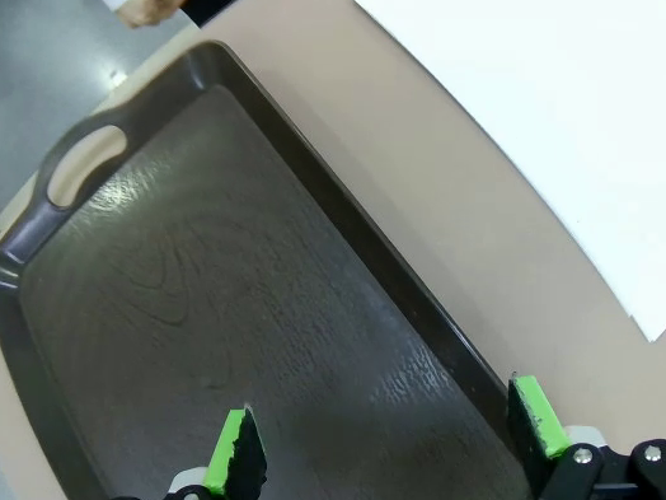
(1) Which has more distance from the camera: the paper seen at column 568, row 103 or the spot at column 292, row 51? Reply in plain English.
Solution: The spot at column 292, row 51.
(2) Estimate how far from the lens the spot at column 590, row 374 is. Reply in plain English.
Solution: That's 22.8 centimeters.
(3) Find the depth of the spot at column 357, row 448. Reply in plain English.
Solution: The spot at column 357, row 448 sits about 24.2 centimeters away.
